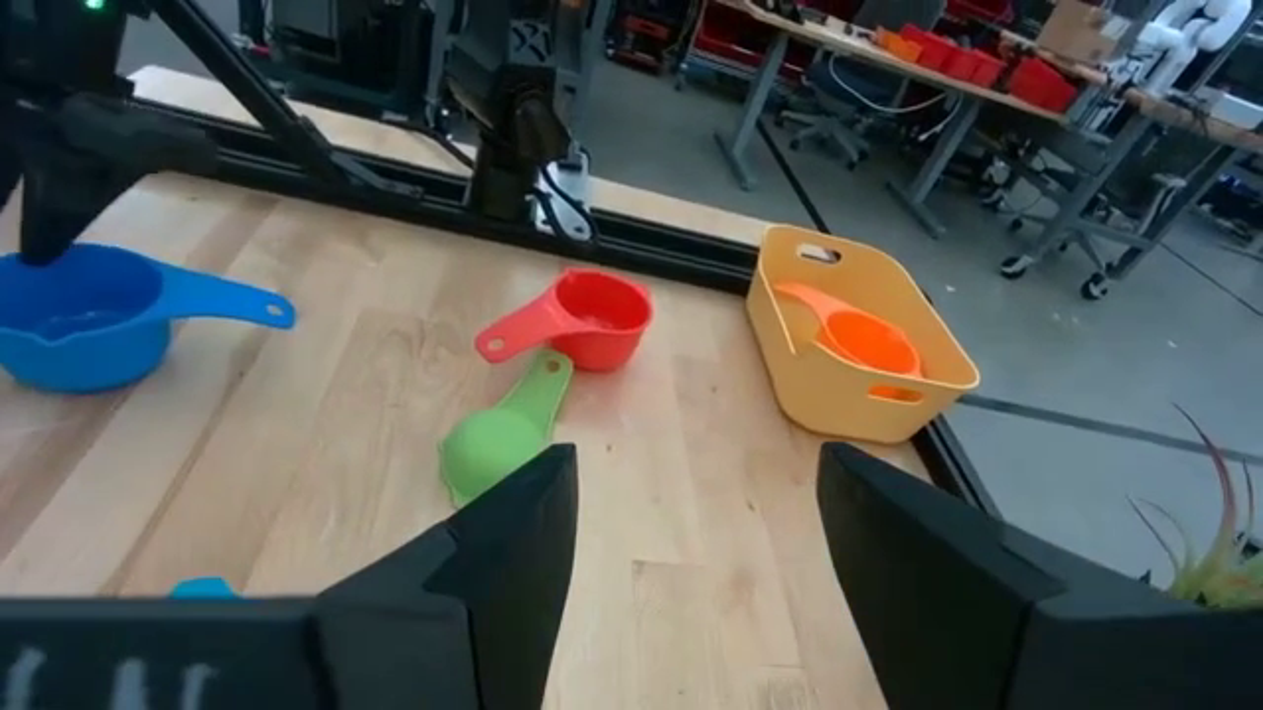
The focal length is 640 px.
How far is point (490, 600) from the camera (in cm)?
6.2
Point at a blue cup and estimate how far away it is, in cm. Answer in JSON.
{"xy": [89, 306], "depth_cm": 35.6}
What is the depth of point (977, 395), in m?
2.319
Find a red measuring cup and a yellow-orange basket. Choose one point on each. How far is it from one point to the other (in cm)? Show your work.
Red measuring cup: pixel (577, 326), depth: about 43.0 cm
Yellow-orange basket: pixel (831, 391), depth: about 45.9 cm
Difference across the image: about 18.6 cm
Depth difference = 45.9 - 43.0 = 2.9 cm
Straight-line distance = sqrt(difference across the image^2 + depth difference^2) = sqrt(18.6^2 + 2.9^2) = 18.8 cm
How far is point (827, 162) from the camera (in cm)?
391.9
